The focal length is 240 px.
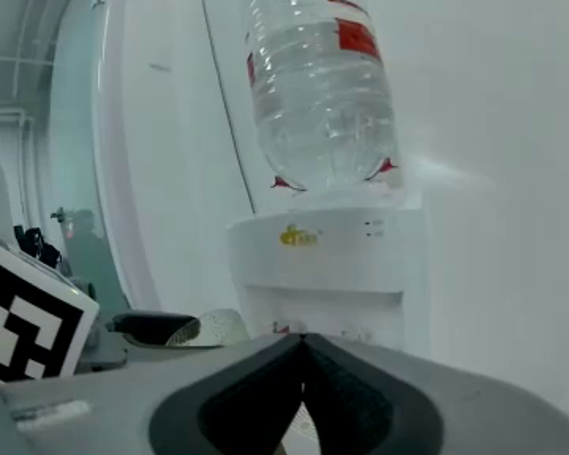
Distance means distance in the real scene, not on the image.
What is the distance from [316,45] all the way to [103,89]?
727 millimetres

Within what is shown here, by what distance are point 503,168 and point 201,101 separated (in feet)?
2.882

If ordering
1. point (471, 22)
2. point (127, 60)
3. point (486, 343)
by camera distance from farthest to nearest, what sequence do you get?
point (127, 60) → point (486, 343) → point (471, 22)

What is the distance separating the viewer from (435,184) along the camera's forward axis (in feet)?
1.459

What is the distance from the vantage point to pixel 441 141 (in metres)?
0.420

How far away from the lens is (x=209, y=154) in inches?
29.88

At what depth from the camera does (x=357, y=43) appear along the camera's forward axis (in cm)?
29.0

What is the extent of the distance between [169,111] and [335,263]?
0.839m

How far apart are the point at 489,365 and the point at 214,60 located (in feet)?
3.914

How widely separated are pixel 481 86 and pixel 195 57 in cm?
88.0

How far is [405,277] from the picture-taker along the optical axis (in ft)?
0.803

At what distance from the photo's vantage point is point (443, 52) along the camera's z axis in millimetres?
370

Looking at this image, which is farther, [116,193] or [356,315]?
[116,193]

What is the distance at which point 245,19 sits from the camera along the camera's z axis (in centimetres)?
35.8

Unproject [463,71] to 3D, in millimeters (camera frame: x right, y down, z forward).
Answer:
(371, -323, 360)

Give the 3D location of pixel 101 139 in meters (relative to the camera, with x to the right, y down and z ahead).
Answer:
(-0.571, -0.262, 0.621)

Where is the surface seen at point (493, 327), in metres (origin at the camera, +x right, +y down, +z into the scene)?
(0.479, 0.243, 0.417)

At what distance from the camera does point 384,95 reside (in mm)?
321

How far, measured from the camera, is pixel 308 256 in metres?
0.305

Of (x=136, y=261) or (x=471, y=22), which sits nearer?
(x=471, y=22)

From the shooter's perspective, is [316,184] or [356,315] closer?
[356,315]

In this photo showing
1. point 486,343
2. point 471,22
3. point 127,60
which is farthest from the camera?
point 127,60

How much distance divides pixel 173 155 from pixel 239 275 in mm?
620
